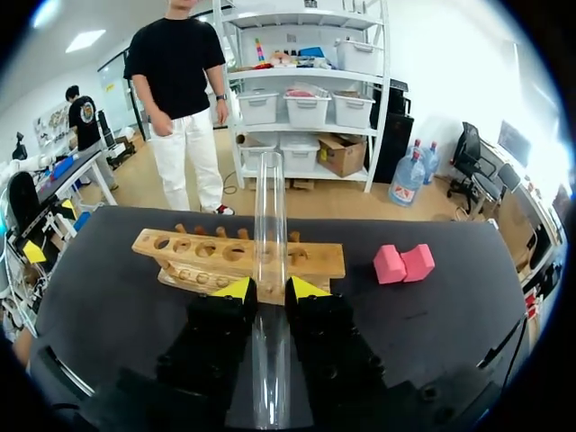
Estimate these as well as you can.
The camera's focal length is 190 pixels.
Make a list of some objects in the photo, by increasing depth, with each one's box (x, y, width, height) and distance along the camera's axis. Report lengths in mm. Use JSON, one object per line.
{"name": "pink block", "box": [400, 245, 35, 38], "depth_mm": 205}
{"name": "pink block", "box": [374, 245, 33, 39], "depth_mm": 206}
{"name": "white metal shelf", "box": [228, 68, 155, 17], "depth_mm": 1013}
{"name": "white plastic storage bin", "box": [284, 95, 47, 35], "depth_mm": 1100}
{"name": "white plastic storage bin", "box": [334, 93, 41, 36], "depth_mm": 1112}
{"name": "white plastic storage bin", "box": [238, 89, 41, 36], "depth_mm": 1181}
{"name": "large blue water bottle", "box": [389, 150, 37, 57], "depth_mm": 1216}
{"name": "white metal shelf", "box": [236, 111, 142, 26], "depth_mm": 1257}
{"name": "black speaker", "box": [364, 112, 50, 72], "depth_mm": 1259}
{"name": "cardboard box", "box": [318, 134, 48, 43], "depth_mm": 1325}
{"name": "white plastic storage bin", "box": [280, 133, 40, 43], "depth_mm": 1396}
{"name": "large blue water bottle", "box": [424, 141, 15, 43], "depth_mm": 1412}
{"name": "white plastic storage bin", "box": [238, 132, 41, 39], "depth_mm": 1489}
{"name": "white metal shelf", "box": [242, 164, 126, 18], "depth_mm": 1525}

